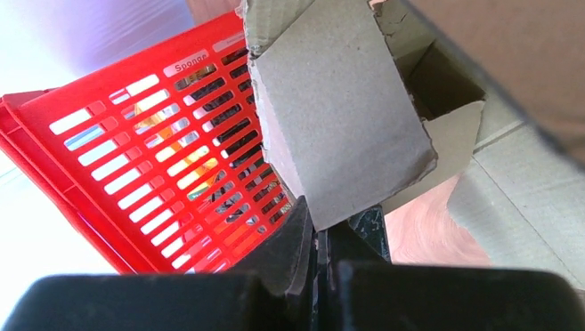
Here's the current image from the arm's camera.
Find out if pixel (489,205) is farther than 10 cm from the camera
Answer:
yes
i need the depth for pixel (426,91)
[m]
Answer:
The z-distance from the camera to pixel (426,91) is 0.224 m.
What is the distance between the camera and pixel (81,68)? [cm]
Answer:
Relative to the camera, pixel (81,68) sits at a depth of 68.1 cm.
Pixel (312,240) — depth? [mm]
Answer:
Pixel (312,240) is at a depth of 99 mm.
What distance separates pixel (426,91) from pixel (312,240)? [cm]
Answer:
The straight-line distance between pixel (426,91) and pixel (312,240) is 15.9 cm.
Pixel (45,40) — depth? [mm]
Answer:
The range from the camera to pixel (45,40) is 595 mm.
